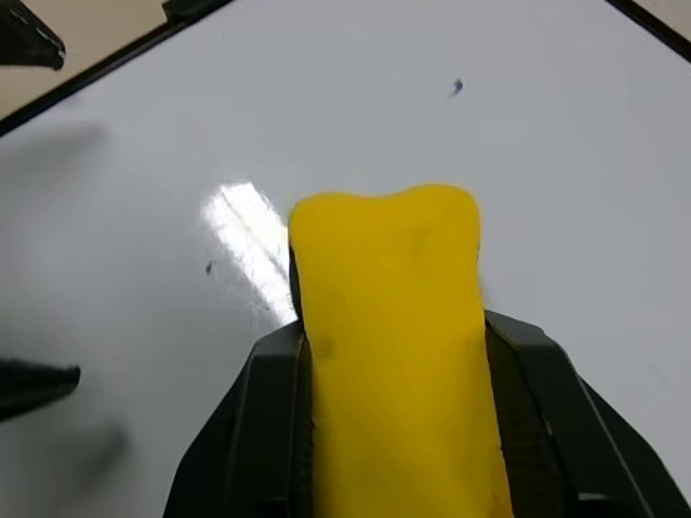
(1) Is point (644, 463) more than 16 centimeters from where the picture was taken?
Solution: nope
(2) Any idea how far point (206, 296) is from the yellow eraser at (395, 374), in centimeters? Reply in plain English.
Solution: Just about 5.2 centimeters.
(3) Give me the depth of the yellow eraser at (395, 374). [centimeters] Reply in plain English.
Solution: Its depth is about 8.5 centimeters.
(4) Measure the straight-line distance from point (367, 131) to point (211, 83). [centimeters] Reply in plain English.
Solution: It's about 4.2 centimeters.
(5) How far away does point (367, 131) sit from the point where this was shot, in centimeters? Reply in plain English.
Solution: About 14.2 centimeters.
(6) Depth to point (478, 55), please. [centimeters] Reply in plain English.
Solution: I'd say 15.1 centimeters.
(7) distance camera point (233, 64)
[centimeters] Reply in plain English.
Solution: 15.1 centimeters, roughly.
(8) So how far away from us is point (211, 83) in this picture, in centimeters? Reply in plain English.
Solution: Estimated at 14.8 centimeters.
